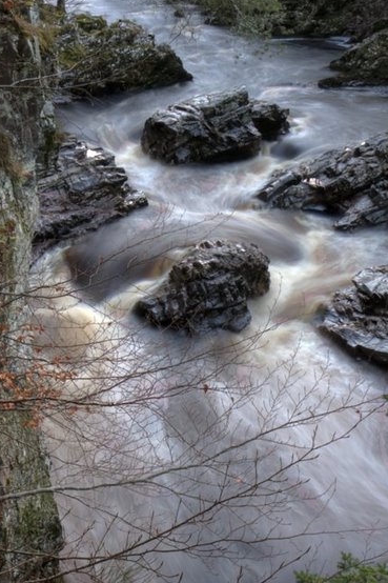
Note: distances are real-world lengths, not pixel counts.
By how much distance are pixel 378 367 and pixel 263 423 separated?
2.02 metres

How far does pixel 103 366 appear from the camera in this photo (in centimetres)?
688

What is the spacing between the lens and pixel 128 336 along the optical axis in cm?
907

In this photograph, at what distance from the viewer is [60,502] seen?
8.20m

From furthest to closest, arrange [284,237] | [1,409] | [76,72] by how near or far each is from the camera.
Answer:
1. [76,72]
2. [284,237]
3. [1,409]

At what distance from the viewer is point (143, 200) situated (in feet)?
45.2

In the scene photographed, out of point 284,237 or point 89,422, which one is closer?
point 89,422

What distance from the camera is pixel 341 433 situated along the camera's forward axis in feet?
32.2

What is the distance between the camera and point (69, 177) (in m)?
13.5

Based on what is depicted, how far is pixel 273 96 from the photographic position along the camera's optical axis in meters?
19.0

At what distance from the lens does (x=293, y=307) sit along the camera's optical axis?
1175 cm

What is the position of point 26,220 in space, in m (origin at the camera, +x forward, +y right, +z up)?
(8.46, -1.90, 0.81)

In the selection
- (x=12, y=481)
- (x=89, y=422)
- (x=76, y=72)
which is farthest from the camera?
(x=76, y=72)

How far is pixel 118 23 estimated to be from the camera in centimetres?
1858

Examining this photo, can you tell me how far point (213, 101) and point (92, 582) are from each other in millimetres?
11449

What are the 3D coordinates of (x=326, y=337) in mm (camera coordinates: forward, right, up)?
(11043, 1984, -685)

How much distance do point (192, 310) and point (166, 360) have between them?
1.36 m

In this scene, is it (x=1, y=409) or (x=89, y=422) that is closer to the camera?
(x=1, y=409)

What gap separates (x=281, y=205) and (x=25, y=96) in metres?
7.08

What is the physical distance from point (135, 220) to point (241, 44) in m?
10.2

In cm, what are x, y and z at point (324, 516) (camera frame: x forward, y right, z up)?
(869, 154, -265)

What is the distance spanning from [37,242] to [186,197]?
3432 millimetres
